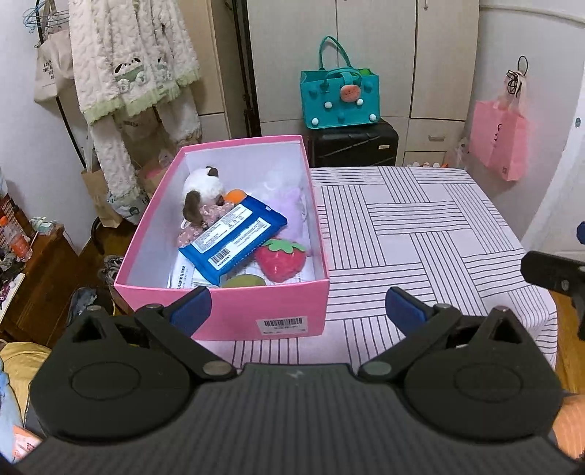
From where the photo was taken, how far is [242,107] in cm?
132.9

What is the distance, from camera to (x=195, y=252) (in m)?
0.333

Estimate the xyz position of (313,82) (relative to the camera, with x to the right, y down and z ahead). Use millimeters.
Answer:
(65, -499, 860)

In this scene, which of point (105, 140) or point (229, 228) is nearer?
point (229, 228)

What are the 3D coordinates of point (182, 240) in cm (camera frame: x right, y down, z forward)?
(-15.6, 2.2, 35.7)

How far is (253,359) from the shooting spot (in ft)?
0.884

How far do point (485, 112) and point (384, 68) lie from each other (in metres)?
0.475

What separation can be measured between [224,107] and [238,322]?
3.858ft

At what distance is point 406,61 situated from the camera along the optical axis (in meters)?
0.955

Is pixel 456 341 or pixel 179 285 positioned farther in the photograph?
pixel 179 285

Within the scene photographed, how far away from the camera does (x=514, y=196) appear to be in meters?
0.839

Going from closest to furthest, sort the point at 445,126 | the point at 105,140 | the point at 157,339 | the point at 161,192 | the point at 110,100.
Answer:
the point at 157,339, the point at 161,192, the point at 110,100, the point at 105,140, the point at 445,126

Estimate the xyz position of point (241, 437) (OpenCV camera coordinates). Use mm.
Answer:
(-9, 36, 35)

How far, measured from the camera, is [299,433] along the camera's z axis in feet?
0.120

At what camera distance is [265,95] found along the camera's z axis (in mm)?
1051

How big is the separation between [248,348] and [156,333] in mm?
230

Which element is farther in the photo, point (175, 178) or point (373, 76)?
point (373, 76)

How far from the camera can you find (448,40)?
0.864 metres

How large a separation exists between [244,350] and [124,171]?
823 millimetres

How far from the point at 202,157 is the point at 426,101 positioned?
1.116m

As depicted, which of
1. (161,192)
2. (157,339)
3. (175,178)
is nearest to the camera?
(157,339)

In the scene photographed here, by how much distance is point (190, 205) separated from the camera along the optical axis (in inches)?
13.95

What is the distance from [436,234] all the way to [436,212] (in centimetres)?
5.7
